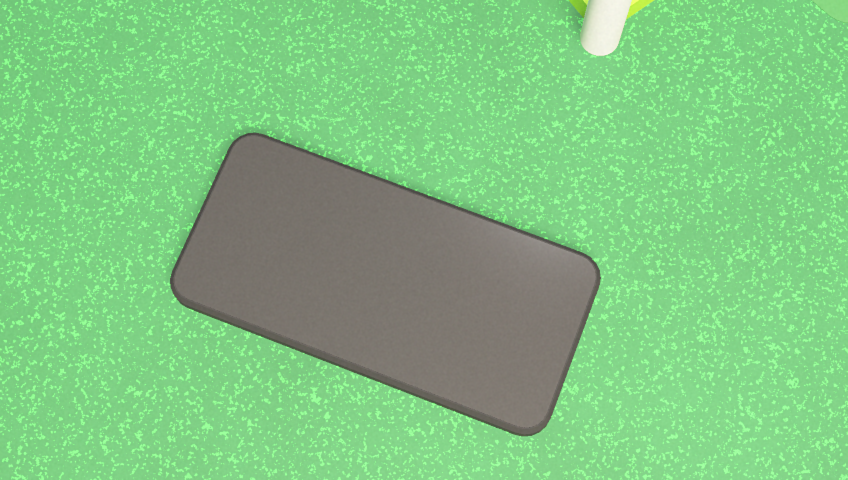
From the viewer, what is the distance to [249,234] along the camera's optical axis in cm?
51.0

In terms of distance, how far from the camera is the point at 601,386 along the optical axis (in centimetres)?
50.3

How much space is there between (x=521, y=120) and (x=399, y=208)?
0.059 m

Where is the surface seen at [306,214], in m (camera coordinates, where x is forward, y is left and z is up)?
(0.513, 0.042, 0.009)

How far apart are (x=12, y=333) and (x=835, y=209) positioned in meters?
0.301

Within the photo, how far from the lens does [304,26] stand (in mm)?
543

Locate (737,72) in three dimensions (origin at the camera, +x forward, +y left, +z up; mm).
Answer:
(538, -118, 63)

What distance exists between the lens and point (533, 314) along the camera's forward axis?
1.646ft

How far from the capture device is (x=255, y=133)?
20.58 inches

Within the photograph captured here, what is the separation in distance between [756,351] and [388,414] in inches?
5.22

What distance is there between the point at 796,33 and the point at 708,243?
0.092m

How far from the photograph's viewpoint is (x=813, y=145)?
0.529m

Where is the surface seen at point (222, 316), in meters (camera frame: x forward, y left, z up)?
(0.502, 0.071, -0.027)

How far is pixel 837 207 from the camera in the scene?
1.713ft

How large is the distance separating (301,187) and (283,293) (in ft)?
0.131

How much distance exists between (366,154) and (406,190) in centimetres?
2.4

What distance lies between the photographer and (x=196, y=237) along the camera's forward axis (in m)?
0.510

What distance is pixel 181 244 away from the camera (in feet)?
1.699
